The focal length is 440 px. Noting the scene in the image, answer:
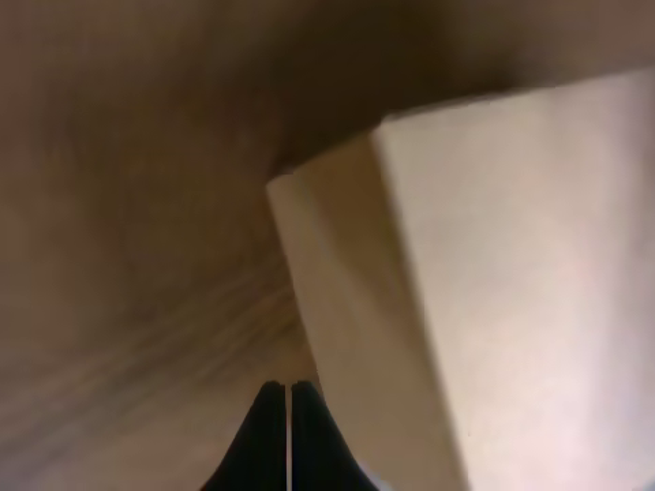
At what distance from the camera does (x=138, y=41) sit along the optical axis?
188mm

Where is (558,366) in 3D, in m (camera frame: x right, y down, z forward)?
(0.072, 0.038, 0.143)

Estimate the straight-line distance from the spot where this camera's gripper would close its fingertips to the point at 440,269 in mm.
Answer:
58

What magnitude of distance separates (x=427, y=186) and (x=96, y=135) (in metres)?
0.139

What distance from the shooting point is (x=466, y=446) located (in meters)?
0.132

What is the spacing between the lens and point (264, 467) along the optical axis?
61 mm

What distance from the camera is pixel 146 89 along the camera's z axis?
0.189 m

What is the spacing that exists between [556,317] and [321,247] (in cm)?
8.3

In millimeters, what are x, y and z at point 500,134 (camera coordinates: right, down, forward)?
(52, -33, 137)

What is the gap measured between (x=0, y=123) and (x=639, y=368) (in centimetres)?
25.3

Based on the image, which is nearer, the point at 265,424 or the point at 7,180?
the point at 265,424

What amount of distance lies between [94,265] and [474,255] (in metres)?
0.147

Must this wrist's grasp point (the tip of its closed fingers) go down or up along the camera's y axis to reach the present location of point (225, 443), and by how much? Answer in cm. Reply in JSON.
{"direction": "down", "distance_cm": 5.7}

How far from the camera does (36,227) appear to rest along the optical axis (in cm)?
16.9

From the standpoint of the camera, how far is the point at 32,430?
0.166m

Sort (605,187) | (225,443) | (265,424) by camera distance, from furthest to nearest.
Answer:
(225,443) > (605,187) > (265,424)

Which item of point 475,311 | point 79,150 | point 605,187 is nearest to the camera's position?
point 475,311

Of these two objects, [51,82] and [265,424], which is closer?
[265,424]

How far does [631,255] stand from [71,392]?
21.6cm

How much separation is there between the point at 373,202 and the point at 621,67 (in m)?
0.291

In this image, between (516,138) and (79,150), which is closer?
(516,138)

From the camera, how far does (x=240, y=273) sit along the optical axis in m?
0.204

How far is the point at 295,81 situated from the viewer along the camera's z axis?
0.218 meters

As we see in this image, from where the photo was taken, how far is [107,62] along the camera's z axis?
182 mm

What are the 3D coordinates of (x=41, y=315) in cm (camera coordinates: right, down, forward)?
(-11.5, 2.8, 16.9)

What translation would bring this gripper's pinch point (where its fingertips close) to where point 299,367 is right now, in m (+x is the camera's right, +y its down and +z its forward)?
(-0.006, 0.025, 0.120)

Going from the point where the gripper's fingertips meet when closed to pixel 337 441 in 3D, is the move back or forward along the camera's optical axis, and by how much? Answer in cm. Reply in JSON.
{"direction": "back", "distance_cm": 2.7}
